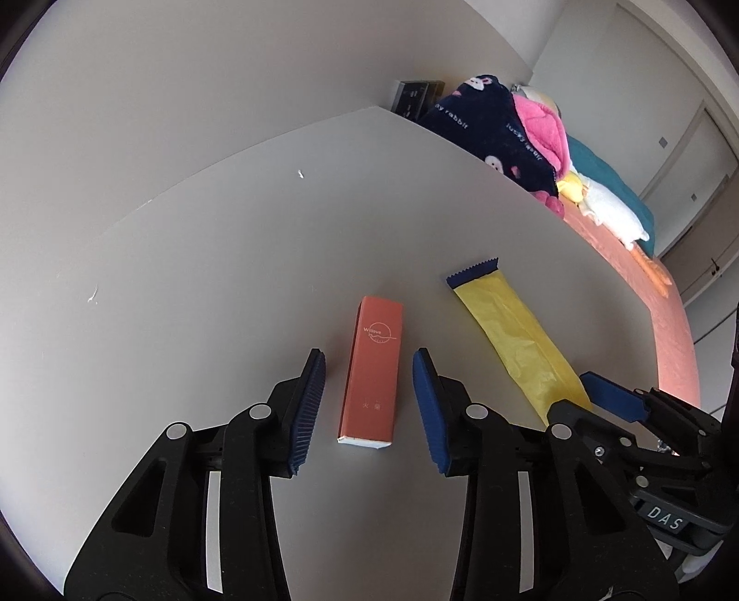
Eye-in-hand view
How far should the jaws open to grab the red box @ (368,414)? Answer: 2.0 cm
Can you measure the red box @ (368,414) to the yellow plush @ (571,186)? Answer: 143.5 cm
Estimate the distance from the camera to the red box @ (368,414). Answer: 10.2 cm
